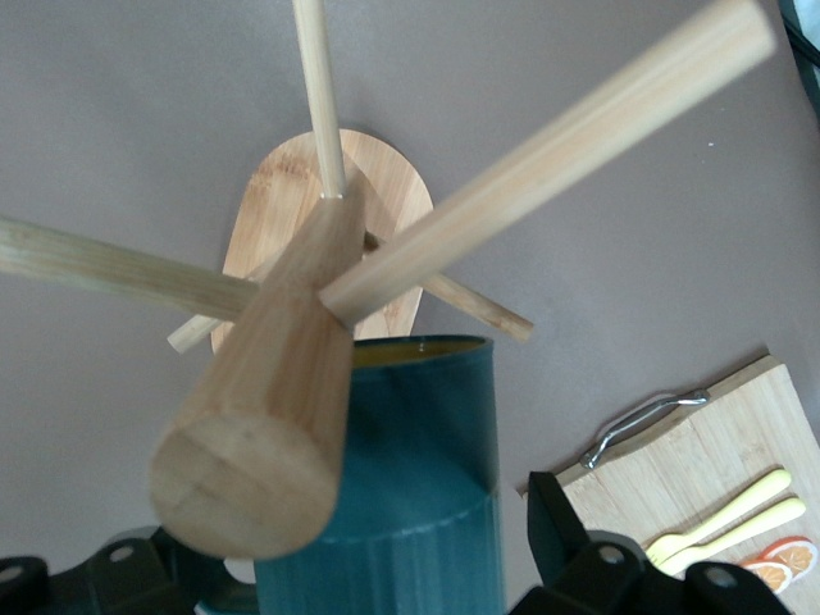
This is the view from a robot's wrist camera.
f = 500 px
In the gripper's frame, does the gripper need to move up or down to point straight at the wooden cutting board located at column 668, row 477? Down.
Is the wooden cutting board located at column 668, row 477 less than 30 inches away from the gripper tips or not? yes
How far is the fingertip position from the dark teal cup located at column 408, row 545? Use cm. 4.7 centimeters.
